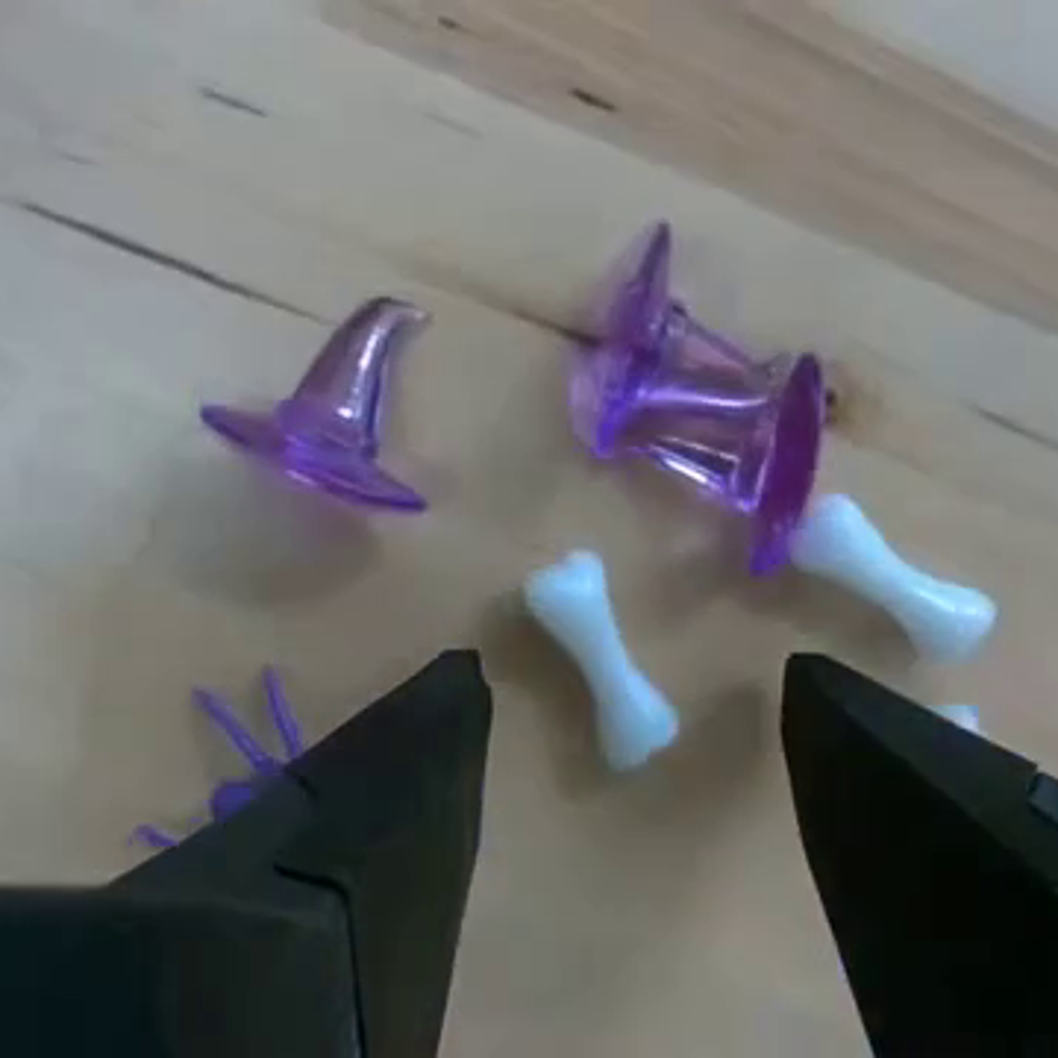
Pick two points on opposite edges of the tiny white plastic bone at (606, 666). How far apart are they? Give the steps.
Physical span ≈ 2.5 cm
Opposite edges: (555, 565), (650, 754)
Span in pixels = √((650 - 555)² + (754 - 565)²) = 212 px
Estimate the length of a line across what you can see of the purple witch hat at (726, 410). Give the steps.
Physical span ≈ 2.9 cm
Opposite edges: (597, 315), (813, 474)
Span in pixels = √((813 - 597)² + (474 - 315)²) = 268 px
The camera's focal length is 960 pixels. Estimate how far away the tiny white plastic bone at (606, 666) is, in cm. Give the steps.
Depth = focal length × physical span / span in pixels = 960 × 2.5 / 212 = 11.3 cm
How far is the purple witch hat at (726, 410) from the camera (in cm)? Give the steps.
Depth = focal length × physical span / span in pixels = 960 × 2.9 / 268 = 10.4 cm
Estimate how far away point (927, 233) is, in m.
0.10
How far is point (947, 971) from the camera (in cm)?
7.1
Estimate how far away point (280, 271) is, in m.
0.10
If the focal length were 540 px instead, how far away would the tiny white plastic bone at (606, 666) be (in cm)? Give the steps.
Depth = focal length × physical span / span in pixels = 540 × 2.5 / 212 = 6.4 cm
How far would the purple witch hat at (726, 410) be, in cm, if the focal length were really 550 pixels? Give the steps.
Depth = focal length × physical span / span in pixels = 550 × 2.9 / 268 = 6.0 cm
